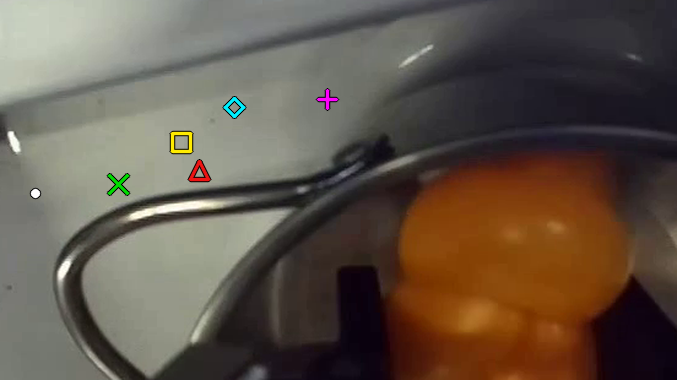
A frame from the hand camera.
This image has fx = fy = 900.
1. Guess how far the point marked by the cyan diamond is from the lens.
20.7 cm.
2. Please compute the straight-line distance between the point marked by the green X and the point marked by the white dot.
2.3 cm.
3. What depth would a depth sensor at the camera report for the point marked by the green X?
22.0 cm.
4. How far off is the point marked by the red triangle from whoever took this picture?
21.5 cm.
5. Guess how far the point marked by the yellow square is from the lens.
21.3 cm.
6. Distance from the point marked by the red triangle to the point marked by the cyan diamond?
1.9 cm.
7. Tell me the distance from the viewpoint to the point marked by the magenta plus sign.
20.3 cm.
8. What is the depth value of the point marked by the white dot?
22.5 cm.
